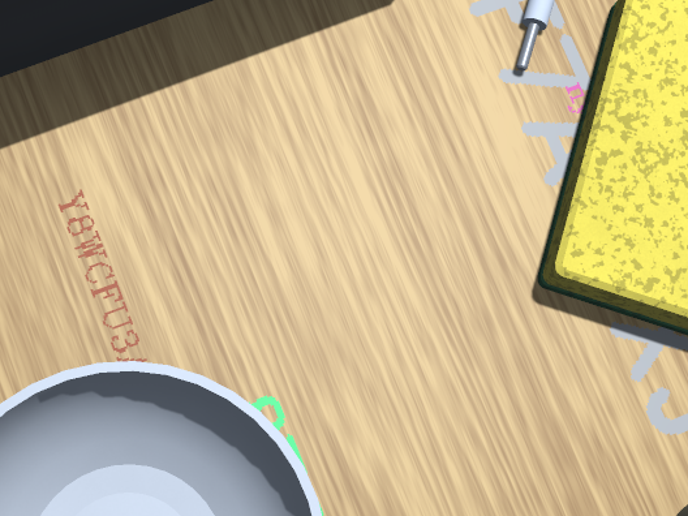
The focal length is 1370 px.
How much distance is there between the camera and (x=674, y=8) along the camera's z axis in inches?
19.00

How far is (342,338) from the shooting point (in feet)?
1.528

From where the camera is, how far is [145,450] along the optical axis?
439 mm

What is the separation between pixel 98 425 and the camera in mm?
431

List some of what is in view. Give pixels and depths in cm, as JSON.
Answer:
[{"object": "plug", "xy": [540, 4], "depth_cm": 49.3}, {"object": "sponge", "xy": [683, 166], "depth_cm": 47.0}]

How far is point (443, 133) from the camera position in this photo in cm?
48.7

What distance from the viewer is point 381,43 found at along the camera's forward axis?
49.1 centimetres

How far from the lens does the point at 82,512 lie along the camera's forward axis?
1.435ft
